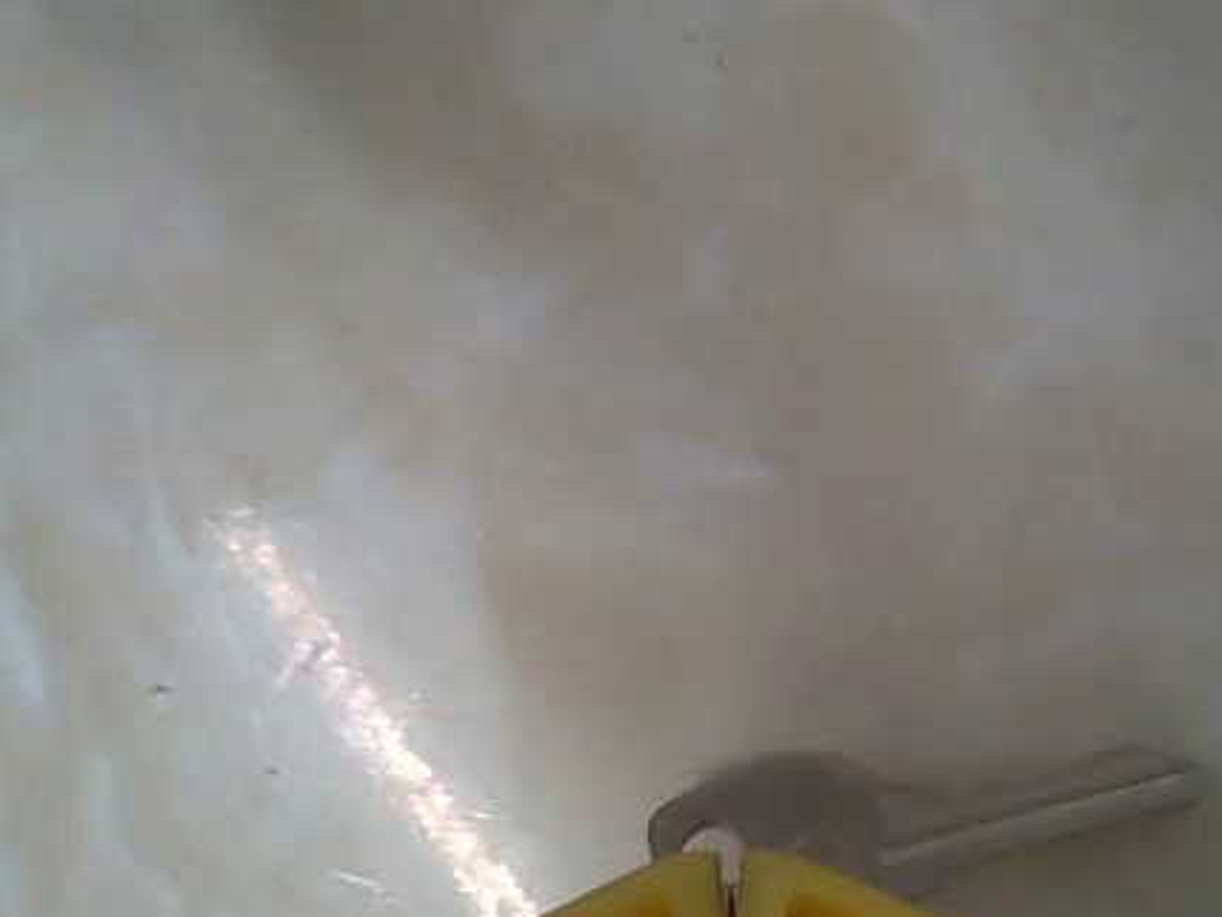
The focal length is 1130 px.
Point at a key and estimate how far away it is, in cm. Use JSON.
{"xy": [943, 815], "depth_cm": 11.4}
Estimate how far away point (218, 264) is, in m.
0.129
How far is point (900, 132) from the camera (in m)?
0.118
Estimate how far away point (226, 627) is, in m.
0.126
